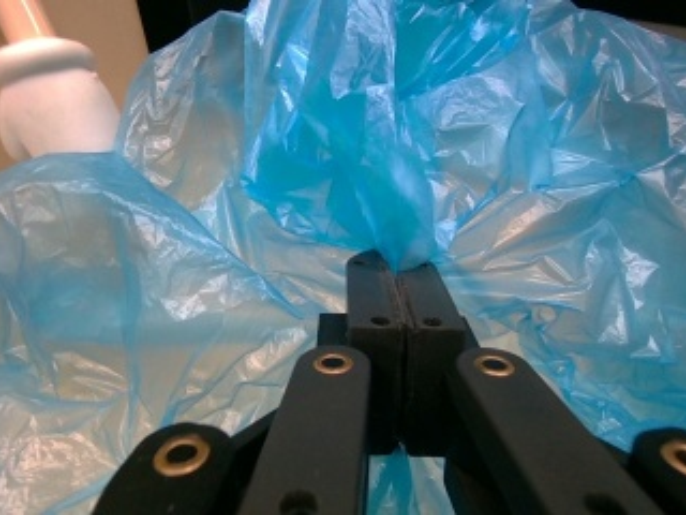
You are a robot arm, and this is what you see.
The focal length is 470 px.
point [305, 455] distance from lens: 5.5 cm
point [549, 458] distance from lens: 5.4 cm
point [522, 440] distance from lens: 5.7 cm
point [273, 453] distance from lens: 5.5 cm
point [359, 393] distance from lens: 6.7 cm
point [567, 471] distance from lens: 5.2 cm
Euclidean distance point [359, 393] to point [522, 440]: 2.2 cm
